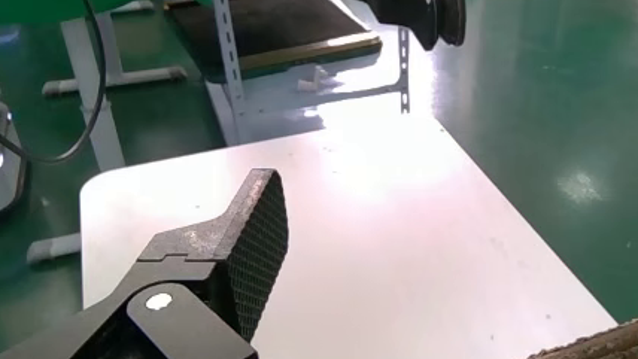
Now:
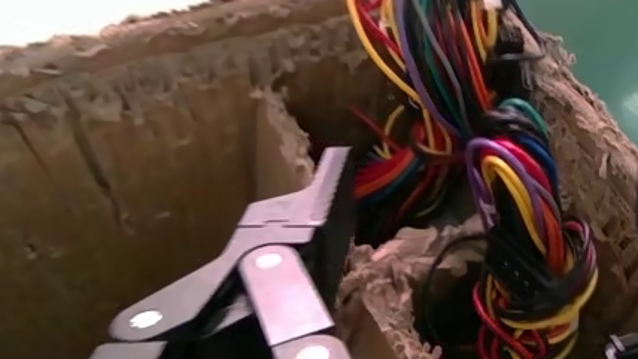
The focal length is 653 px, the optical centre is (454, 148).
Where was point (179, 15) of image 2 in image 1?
[565, 349]
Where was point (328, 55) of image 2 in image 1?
out of view
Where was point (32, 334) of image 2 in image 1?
out of view
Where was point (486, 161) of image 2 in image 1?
out of view
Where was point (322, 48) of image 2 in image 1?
out of view
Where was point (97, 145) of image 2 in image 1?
out of view
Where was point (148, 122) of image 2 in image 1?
out of view
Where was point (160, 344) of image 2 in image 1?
on the gripper
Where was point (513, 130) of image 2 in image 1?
out of view
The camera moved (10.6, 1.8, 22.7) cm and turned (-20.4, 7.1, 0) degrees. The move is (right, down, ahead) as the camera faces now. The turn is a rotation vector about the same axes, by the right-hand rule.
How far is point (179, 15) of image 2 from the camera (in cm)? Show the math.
In image 1: (565, 349)
Lens distortion: small
Without the rotation = (565, 349) rotated by (20.4, -7.1, 0) degrees = (479, 109)
Shift in x = 479 − 179 = 300 px
Pixels from centre = 479 − 454 = 25 px
Depth = (focal length × move right − pixels from centre × move ahead) ÷ shift = (653 × 10.6 − 25 × 22.7) ÷ 300 = (6921.8 − 567.5) ÷ 300 = 6354.3 ÷ 300 = 21.2 cm
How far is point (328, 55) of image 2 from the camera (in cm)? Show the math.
In image 1: out of view, so can't triangulate
Estimated depth ≈ 23.6 cm
